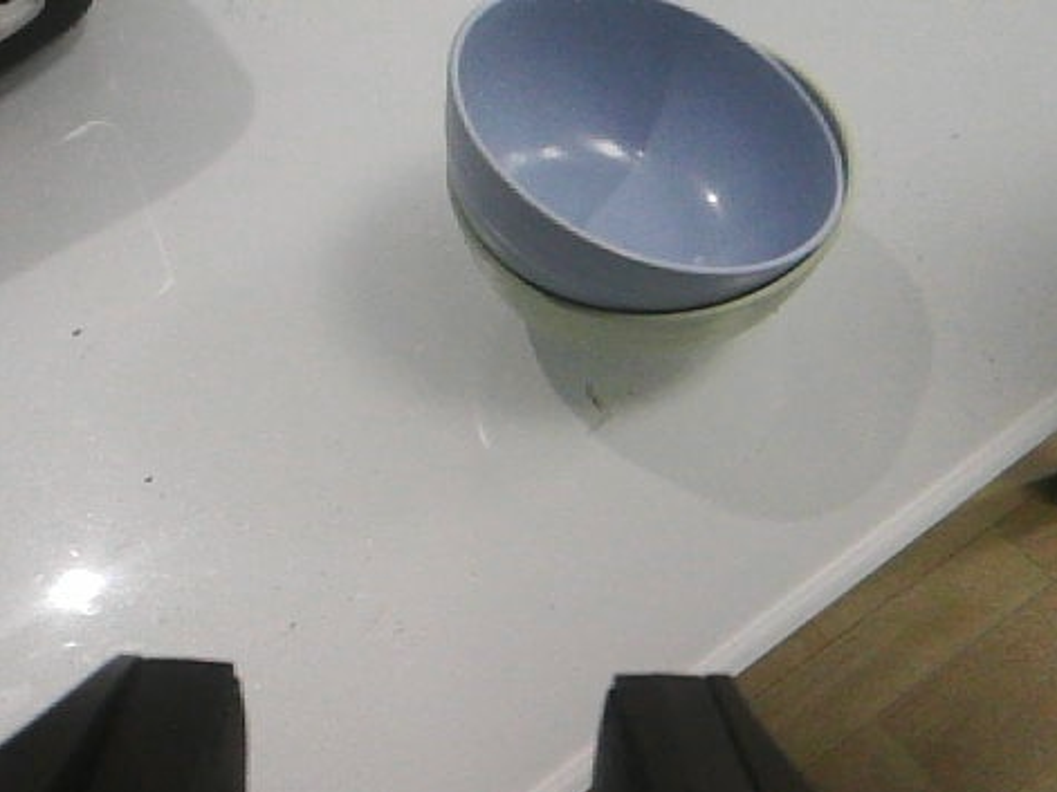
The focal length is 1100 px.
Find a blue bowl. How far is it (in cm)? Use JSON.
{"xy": [645, 167], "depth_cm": 41.1}
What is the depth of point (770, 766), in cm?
9.7
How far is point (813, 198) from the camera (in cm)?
36.4
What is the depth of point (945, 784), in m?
1.08
